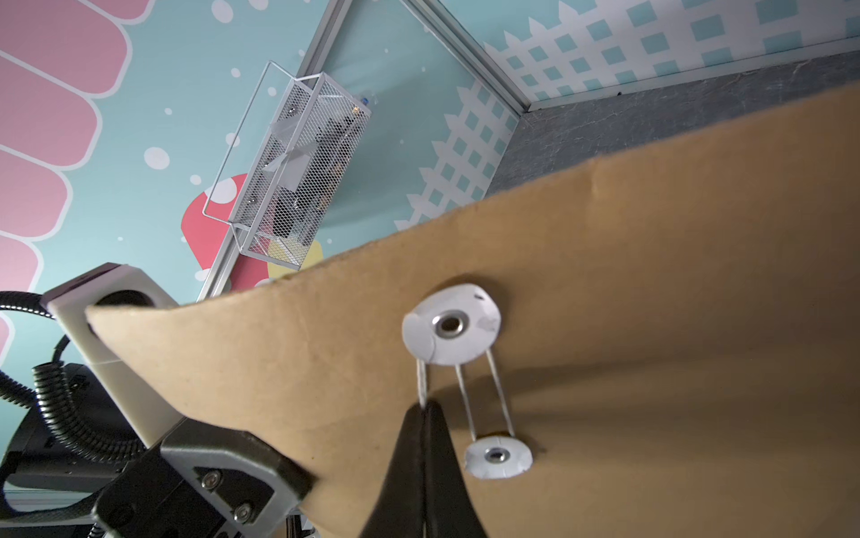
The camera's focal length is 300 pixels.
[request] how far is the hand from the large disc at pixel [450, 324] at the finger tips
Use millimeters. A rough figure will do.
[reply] 41 mm.
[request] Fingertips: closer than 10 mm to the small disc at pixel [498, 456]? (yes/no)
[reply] No.
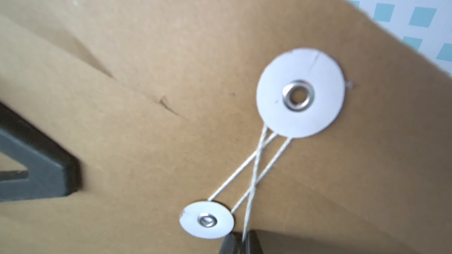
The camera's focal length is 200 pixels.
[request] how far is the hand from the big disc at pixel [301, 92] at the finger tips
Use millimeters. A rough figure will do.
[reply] 74 mm.
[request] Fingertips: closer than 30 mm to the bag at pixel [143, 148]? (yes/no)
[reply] No.
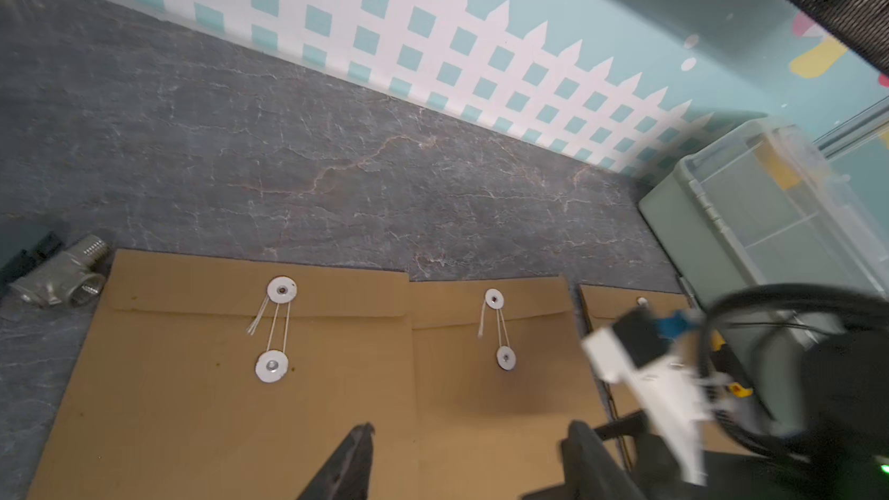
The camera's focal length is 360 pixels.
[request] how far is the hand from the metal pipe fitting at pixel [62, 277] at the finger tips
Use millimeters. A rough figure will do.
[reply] 353 mm.
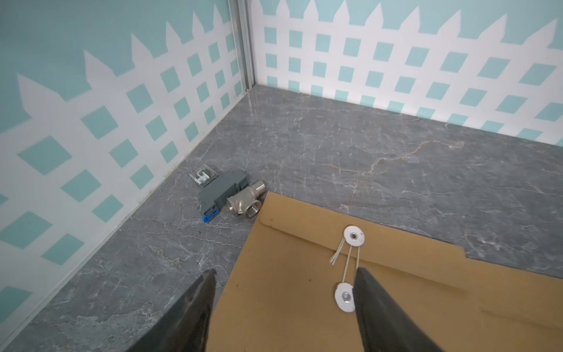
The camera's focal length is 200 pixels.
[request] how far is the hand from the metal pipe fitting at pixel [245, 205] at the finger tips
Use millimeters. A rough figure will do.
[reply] 154 mm.
